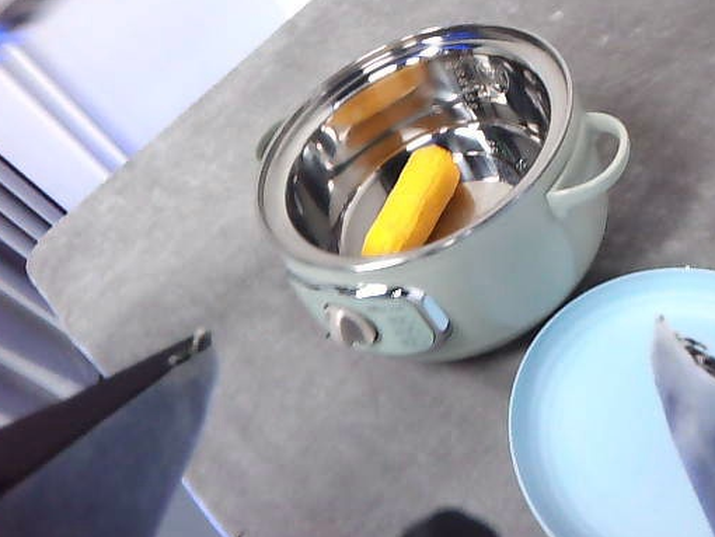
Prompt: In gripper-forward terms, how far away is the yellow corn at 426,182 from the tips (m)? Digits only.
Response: 0.347

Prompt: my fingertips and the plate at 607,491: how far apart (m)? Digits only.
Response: 0.288

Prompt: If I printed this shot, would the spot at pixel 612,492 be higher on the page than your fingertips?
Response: no

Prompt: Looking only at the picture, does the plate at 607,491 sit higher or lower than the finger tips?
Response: lower

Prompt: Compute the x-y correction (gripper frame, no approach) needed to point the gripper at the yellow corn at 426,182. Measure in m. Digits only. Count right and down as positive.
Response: (-0.009, 0.071)

